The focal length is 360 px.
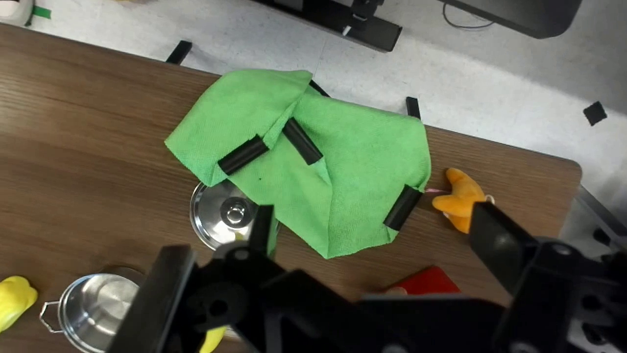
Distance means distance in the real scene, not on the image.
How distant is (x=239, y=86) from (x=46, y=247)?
0.28 meters

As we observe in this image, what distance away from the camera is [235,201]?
385 mm

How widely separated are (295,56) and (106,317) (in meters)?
0.84

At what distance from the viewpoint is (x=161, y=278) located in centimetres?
10.1

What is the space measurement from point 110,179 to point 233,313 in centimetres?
32.7

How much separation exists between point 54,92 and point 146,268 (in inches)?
8.04

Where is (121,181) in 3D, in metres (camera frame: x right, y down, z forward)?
(-0.203, 0.004, 0.380)

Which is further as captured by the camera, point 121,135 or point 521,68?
point 521,68

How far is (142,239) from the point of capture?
39.5 cm

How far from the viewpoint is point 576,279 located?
9.5 centimetres

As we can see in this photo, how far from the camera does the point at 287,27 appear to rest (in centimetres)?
103.3

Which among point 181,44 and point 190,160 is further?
point 181,44

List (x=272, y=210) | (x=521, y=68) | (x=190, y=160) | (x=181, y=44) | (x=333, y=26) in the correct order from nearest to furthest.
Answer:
1. (x=272, y=210)
2. (x=190, y=160)
3. (x=181, y=44)
4. (x=333, y=26)
5. (x=521, y=68)

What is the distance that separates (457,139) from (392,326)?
0.34 metres

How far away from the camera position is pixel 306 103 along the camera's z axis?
35.9 cm

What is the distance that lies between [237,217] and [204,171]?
0.203ft

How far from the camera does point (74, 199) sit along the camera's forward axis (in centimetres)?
38.4

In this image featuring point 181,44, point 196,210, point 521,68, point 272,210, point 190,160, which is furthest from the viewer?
point 521,68

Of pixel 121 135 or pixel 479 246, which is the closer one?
pixel 479 246

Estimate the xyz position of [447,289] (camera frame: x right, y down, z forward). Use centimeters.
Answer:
(14.1, 11.8, 38.2)

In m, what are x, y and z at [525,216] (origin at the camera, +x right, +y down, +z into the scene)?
(0.231, 0.042, 0.393)

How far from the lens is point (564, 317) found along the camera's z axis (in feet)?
0.26

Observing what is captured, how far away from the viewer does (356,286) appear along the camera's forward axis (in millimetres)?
406
